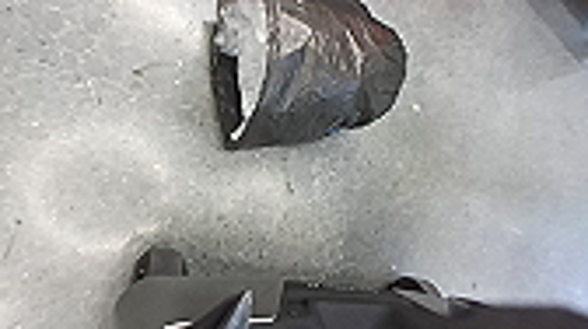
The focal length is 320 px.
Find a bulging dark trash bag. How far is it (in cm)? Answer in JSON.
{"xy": [309, 57], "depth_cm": 45.4}
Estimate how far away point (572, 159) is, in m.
1.27
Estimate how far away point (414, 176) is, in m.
0.88
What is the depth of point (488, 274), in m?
1.02
